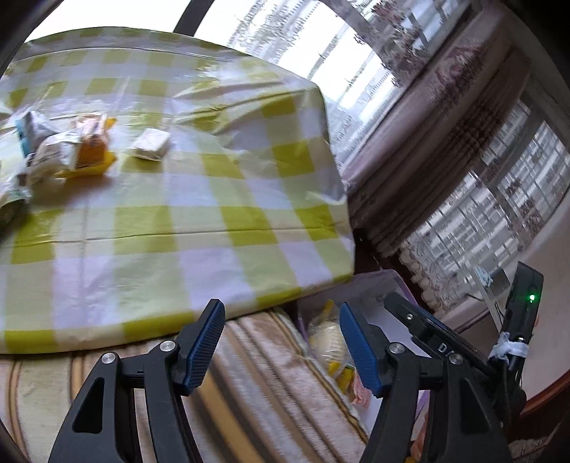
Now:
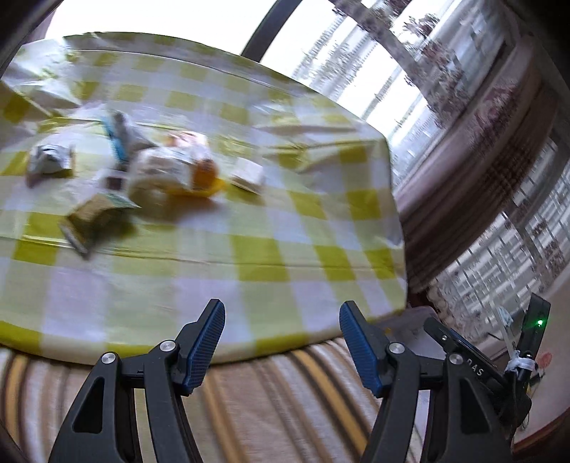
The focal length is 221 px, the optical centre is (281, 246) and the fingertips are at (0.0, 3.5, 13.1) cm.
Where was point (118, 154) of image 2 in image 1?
[24, 152]
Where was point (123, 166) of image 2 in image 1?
[29, 162]
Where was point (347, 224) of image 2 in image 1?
[273, 181]
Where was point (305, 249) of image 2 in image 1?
[207, 212]
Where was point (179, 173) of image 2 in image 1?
[63, 155]
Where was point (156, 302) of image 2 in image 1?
[36, 287]
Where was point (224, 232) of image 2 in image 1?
[112, 206]
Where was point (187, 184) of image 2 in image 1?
[70, 164]
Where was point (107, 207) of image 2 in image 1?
[5, 203]
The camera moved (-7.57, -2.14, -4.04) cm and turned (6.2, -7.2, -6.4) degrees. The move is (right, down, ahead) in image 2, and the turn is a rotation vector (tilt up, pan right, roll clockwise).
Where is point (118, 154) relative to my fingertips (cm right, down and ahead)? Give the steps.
Match in image 1: (24, 152)
Lens distortion: too large to triangulate
Depth ≈ 17.2 cm
Right of the camera ≈ -17.4 cm
Down from the camera ≈ -9.7 cm
From the fingertips = (right, down, depth) − fingertips = (-17.4, -9.7, 17.2) − (0.0, 3.5, 13.1) = (-17.4, -13.2, 4.1) cm
Between the fingers? no
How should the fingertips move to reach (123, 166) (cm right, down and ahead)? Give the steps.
Match in image 1: (29, 162)
Lens distortion: too large to triangulate
Depth ≈ 18.2 cm
Right of the camera ≈ -17.1 cm
Down from the camera ≈ -8.6 cm
From the fingertips = (right, down, depth) − fingertips = (-17.1, -8.6, 18.2) − (0.0, 3.5, 13.1) = (-17.1, -12.1, 5.1) cm
Between the fingers? no
